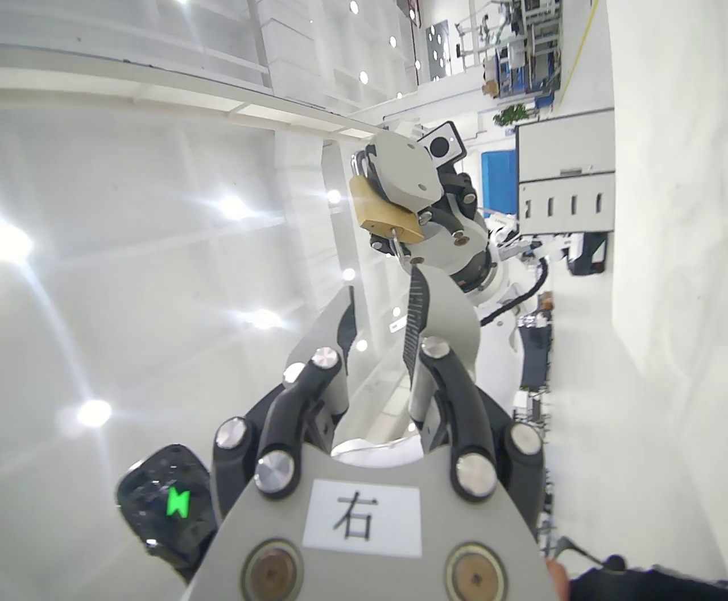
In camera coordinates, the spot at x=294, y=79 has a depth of 4.08m.
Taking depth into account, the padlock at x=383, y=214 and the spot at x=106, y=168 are 3.76m apart.
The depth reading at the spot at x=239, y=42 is 3.56m.
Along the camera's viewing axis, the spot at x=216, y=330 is 3.46m out.
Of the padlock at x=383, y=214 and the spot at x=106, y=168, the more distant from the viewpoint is the spot at x=106, y=168.
